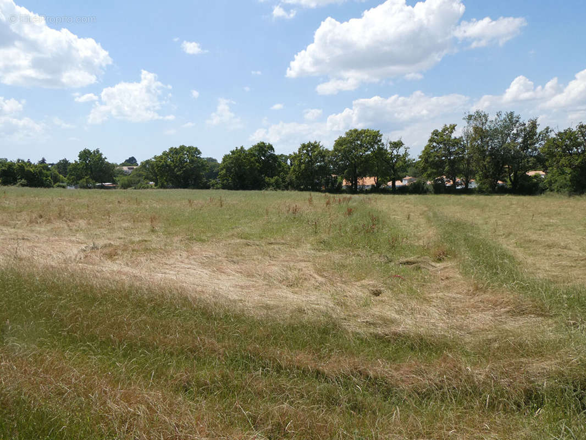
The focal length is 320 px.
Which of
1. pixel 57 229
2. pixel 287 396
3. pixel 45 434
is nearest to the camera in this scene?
pixel 45 434

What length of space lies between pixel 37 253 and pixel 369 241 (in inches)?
406

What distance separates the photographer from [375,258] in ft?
31.9

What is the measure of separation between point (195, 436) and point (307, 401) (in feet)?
3.77

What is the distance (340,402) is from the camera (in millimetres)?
3418

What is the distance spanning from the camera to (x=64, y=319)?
15.4ft

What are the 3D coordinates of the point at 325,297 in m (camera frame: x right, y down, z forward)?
(0.64, 1.53, 6.33)

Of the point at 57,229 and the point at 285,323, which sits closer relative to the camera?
the point at 285,323

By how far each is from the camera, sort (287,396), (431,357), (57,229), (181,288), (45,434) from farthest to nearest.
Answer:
(57,229), (181,288), (431,357), (287,396), (45,434)

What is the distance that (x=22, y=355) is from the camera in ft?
12.5

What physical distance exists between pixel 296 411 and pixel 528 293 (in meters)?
5.37

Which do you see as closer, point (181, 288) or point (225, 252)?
point (181, 288)

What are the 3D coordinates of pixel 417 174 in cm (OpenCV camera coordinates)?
(2526, -931, 6538)

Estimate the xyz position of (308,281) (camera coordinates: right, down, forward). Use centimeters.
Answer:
(37, 143, 754)

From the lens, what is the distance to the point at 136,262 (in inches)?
351

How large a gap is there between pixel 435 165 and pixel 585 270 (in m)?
50.7

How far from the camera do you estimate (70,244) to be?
10992mm

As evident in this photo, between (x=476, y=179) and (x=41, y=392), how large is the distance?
6216cm

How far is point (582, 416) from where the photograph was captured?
10.3 feet

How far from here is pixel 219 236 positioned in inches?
516

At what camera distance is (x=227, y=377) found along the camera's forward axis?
3742 mm

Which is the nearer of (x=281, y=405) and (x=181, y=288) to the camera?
(x=281, y=405)

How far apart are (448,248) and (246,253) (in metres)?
6.38
